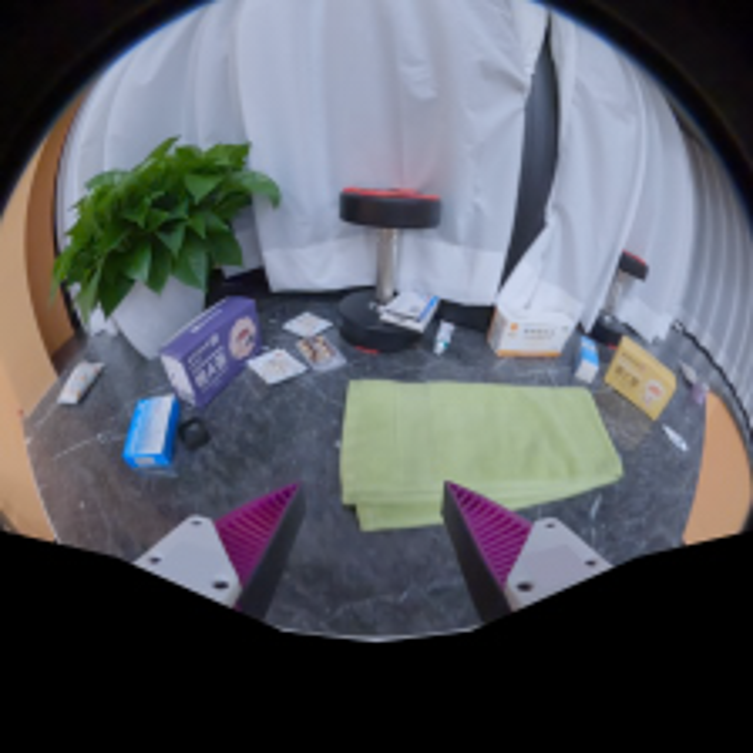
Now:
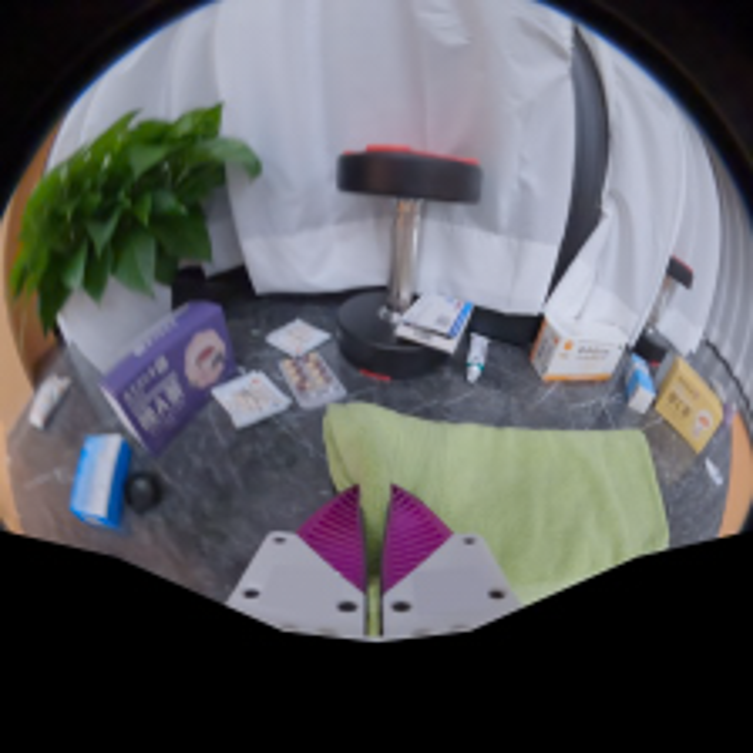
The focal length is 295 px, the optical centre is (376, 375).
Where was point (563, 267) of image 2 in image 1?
[510, 267]
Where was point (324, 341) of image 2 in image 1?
[327, 327]
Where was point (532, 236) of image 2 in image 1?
[483, 246]
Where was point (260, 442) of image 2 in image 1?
[286, 394]
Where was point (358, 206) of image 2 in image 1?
[352, 226]
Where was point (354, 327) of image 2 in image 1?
[352, 315]
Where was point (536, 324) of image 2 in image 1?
[489, 312]
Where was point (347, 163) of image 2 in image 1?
[346, 200]
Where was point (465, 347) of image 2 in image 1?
[434, 330]
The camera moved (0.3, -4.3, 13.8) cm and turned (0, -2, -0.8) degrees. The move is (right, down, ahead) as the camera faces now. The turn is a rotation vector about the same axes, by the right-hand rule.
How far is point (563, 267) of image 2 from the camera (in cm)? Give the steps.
Match in image 1: (510, 267)
Lens distortion: too large to triangulate
Estimated depth ≈ 34.0 cm
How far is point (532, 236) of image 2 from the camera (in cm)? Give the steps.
Match in image 1: (483, 246)
Lens distortion: too large to triangulate
Estimated depth ≈ 31.4 cm
